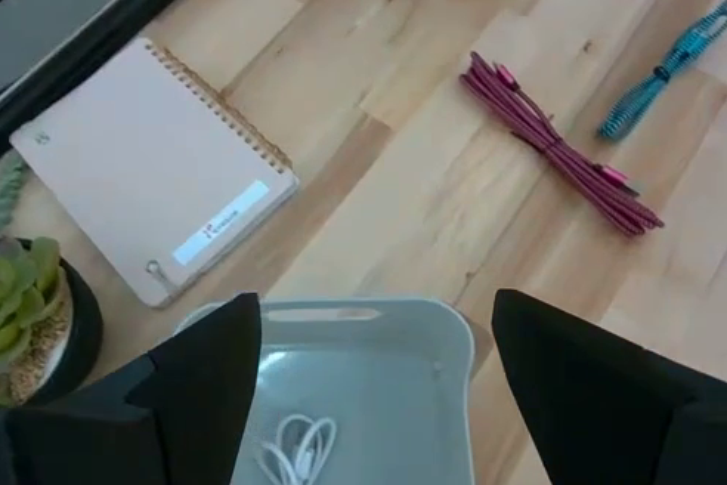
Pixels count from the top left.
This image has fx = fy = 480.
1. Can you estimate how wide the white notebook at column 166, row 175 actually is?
5.3 in
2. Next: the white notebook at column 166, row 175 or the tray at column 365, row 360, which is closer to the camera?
the tray
